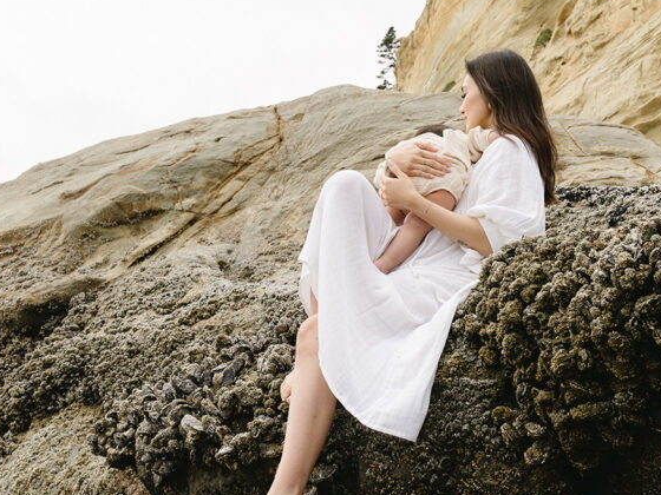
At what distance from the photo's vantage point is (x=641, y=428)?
2595 mm

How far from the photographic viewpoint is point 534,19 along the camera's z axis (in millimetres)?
19838

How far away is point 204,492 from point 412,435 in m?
1.05

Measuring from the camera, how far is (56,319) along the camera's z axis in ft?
23.8

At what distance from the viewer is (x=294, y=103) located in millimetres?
10207

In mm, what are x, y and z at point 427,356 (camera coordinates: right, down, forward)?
(356, 395, 3057)

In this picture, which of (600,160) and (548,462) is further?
(600,160)

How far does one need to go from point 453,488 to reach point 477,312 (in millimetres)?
620

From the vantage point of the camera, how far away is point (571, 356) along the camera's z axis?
2643 mm

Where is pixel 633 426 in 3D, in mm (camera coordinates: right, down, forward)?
(947, 559, 2589)

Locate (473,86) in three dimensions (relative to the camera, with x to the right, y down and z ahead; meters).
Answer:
(0.71, -0.80, 4.08)

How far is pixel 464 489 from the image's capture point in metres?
2.86

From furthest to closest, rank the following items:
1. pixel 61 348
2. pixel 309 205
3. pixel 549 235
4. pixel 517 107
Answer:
pixel 309 205
pixel 61 348
pixel 517 107
pixel 549 235

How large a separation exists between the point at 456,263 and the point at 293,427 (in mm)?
1047

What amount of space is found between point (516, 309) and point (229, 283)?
379 cm

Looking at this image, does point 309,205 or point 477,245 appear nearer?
point 477,245

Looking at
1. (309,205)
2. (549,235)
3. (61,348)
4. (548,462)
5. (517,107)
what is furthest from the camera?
(309,205)

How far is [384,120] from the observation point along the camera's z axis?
8538 millimetres

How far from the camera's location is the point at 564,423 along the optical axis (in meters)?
2.64

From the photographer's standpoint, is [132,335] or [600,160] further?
[600,160]

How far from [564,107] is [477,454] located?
40.8 ft

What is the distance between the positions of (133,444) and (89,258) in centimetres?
459

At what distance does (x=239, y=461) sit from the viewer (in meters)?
3.33
